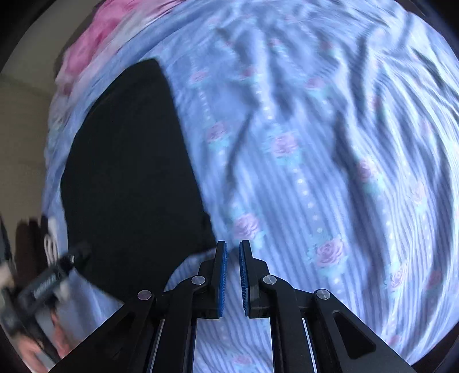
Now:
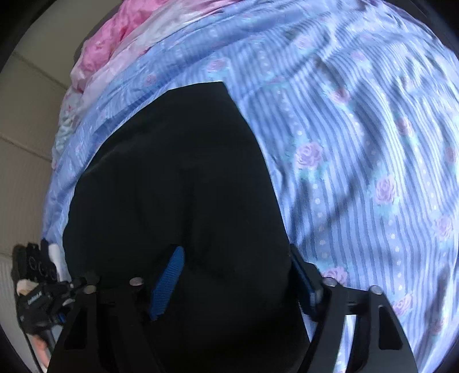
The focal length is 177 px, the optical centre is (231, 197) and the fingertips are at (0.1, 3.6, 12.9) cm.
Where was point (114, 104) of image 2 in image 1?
[98, 89]
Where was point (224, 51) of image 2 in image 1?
[165, 40]
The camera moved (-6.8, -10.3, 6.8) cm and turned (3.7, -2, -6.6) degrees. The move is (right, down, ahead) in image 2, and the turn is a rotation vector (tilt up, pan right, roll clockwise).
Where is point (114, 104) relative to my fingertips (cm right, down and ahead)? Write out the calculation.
In image 1: (98, 89)
Lens distortion: too large to triangulate
Depth ≈ 19.7 cm
Right of the camera ≈ -17.8 cm
Down from the camera ≈ -14.1 cm
From the fingertips = (right, down, depth) - fingertips = (-17.8, -14.1, 19.7) - (0.1, 3.6, 12.9) = (-17.9, -17.7, 6.8) cm
Is that point where the fingertips would close? no
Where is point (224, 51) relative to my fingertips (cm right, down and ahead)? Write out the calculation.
In image 1: (165, 40)
Lens distortion: too large to triangulate
Depth ≈ 15.0 cm
Right of the camera ≈ -0.8 cm
Down from the camera ≈ -16.6 cm
From the fingertips = (right, down, depth) - fingertips = (-0.8, -16.6, 15.0) - (0.1, 3.6, 12.9) = (-0.9, -20.2, 2.1) cm
Is that point where the fingertips would close? no
